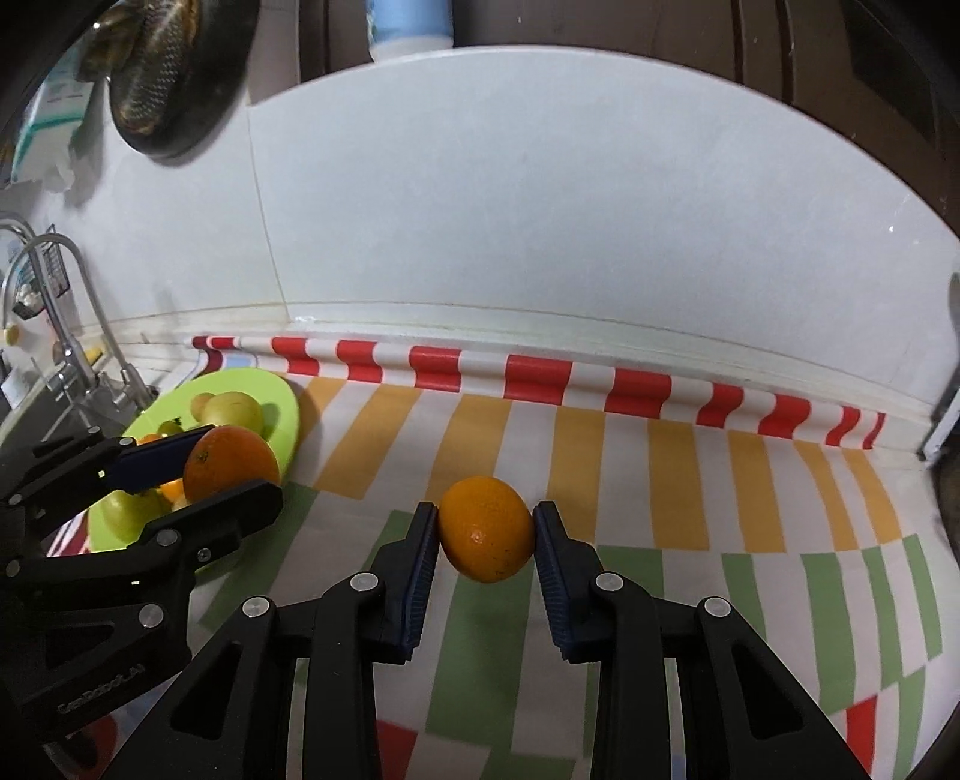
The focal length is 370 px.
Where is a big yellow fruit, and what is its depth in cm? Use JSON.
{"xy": [485, 521], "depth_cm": 10.5}
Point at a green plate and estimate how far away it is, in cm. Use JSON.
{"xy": [281, 413], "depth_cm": 24.3}
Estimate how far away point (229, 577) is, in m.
0.16
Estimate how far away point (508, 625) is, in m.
0.15
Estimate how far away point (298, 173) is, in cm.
20.6
